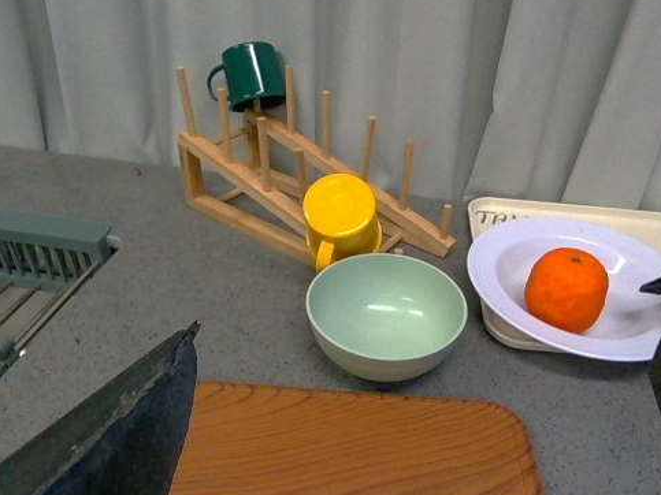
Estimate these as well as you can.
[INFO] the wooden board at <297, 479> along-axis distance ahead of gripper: 16.8 cm.
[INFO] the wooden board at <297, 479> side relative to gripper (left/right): Left.
